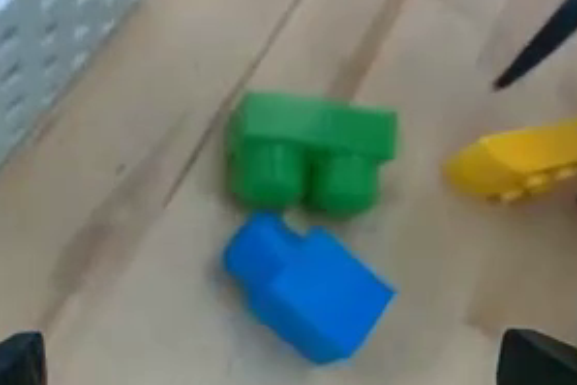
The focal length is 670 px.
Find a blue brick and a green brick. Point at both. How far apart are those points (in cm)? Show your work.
Blue brick: pixel (309, 288), depth ~ 23.7 cm
Green brick: pixel (313, 150), depth ~ 25.8 cm
Difference across the image ~ 5.2 cm
Depth difference = 25.8 - 23.7 = 2.1 cm
Straight-line distance = sqrt(difference across the image**2 + depth difference**2) = sqrt(5.2**2 + 2.1**2) = 5.6 cm
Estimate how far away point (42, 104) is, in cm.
25.4
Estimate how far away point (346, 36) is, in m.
0.312
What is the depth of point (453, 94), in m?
0.317
